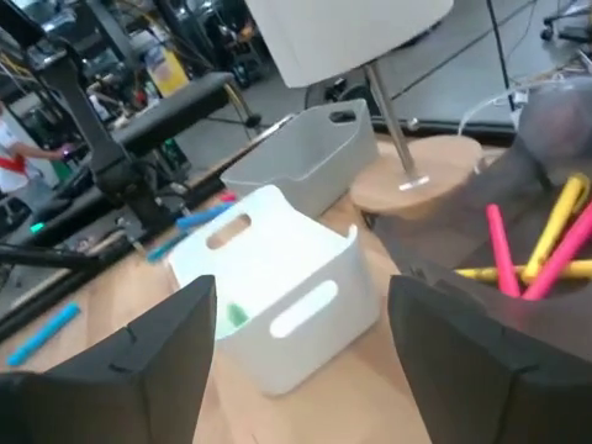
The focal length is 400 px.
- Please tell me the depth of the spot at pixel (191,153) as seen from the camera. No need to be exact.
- Approximately 433 centimeters.
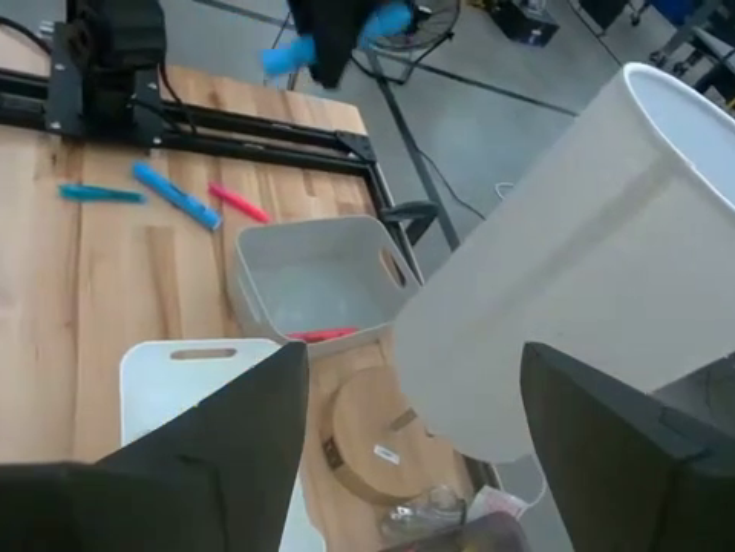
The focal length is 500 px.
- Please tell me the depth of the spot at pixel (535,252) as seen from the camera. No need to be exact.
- Approximately 28 centimeters.
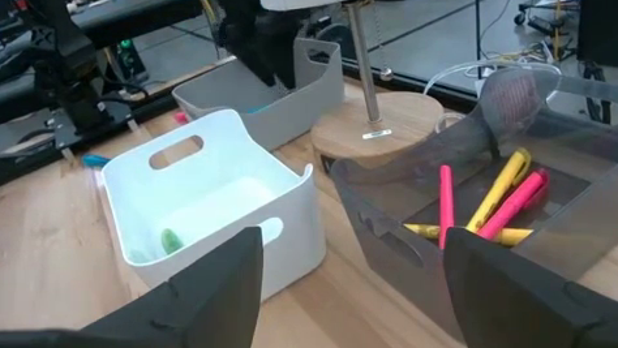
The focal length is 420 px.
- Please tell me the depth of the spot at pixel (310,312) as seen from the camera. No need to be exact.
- Approximately 30 centimeters.
